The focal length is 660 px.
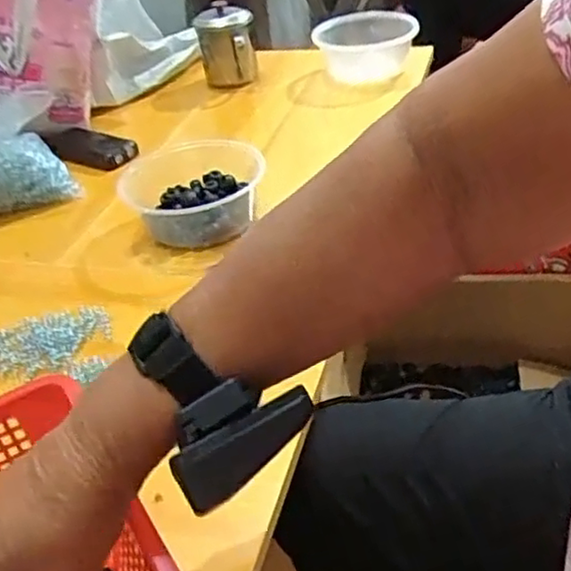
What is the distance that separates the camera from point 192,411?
292 millimetres

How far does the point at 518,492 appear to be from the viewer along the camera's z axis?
1.420 feet

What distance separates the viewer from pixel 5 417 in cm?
41.1

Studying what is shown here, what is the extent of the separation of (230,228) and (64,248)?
17.3 cm

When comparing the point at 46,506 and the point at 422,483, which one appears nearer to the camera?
the point at 46,506

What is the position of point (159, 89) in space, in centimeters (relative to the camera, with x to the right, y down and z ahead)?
(-17.9, -27.7, 97.5)

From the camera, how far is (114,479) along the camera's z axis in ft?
0.977

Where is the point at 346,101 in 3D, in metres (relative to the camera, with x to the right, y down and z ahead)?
(0.083, -0.245, 0.903)

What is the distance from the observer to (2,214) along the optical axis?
0.742 metres

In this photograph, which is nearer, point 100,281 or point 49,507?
point 49,507

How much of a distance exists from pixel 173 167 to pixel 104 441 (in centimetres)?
44.8

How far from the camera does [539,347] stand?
1069 mm

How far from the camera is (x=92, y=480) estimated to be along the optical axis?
294mm

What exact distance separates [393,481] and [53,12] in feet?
2.209

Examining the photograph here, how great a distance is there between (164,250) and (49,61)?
329mm

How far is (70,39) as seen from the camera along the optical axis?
0.827 metres

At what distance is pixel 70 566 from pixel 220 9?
2.668 feet

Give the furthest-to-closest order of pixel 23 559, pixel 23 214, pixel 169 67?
1. pixel 169 67
2. pixel 23 214
3. pixel 23 559

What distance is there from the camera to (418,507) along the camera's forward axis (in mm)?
440

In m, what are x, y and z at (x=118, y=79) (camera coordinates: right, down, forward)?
(-0.222, -0.273, 0.920)

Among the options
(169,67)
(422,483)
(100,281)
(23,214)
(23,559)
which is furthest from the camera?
(169,67)

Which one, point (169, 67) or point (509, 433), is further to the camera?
point (169, 67)

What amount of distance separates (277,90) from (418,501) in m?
0.696
